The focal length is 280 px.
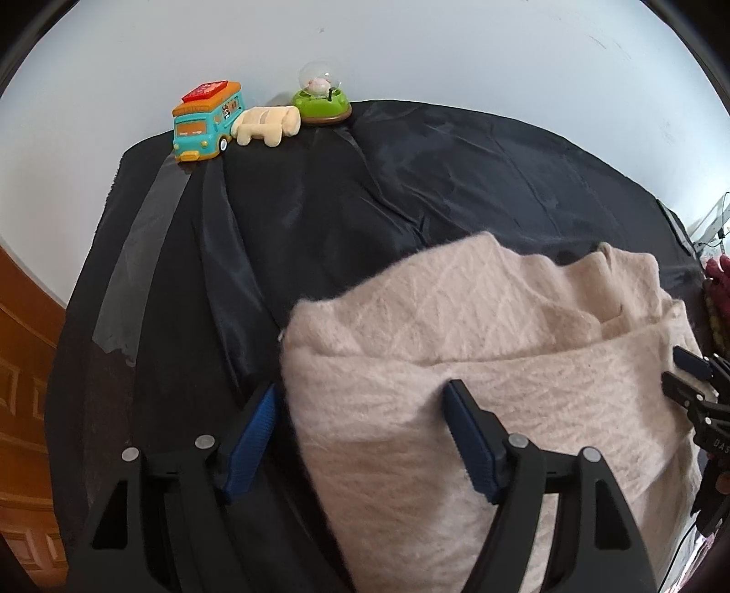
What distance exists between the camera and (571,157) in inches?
11.58

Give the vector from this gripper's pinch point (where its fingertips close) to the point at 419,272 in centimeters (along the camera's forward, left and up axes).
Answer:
(0.5, -2.9, 5.1)

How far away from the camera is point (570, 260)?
17.8 centimetres

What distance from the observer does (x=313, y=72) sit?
0.21 metres

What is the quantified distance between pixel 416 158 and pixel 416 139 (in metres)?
0.04

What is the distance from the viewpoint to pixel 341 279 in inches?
5.97

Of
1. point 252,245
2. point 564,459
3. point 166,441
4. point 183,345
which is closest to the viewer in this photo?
point 564,459

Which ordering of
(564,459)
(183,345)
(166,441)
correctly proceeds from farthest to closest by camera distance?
1. (183,345)
2. (166,441)
3. (564,459)

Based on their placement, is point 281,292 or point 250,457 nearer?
point 250,457

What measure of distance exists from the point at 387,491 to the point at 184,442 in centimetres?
9.3

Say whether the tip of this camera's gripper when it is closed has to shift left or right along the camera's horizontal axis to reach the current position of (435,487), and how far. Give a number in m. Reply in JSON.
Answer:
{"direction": "right", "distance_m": 0.029}

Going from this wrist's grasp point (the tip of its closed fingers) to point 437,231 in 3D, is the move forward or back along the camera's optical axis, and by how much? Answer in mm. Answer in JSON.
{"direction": "forward", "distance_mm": 46}

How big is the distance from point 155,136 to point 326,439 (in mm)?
386

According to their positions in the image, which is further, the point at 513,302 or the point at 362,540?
the point at 513,302

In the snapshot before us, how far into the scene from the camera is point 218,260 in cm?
14.7

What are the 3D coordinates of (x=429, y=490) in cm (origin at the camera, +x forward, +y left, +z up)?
(8.8, -2.6, -7.1)

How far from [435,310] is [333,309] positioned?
4.8 centimetres

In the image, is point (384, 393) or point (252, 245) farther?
point (252, 245)

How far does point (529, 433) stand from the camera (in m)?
0.10

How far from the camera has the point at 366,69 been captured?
22.8cm

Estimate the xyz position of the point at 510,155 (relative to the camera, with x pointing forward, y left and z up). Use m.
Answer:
(0.249, -0.168, 0.169)

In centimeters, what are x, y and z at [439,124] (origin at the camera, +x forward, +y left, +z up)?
(25.8, -8.8, 20.4)

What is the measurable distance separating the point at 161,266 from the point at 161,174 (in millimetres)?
126

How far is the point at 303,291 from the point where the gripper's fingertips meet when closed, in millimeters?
54

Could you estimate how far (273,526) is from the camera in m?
0.09

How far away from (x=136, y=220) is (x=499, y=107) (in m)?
0.43

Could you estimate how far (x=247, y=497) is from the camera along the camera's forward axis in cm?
9.4
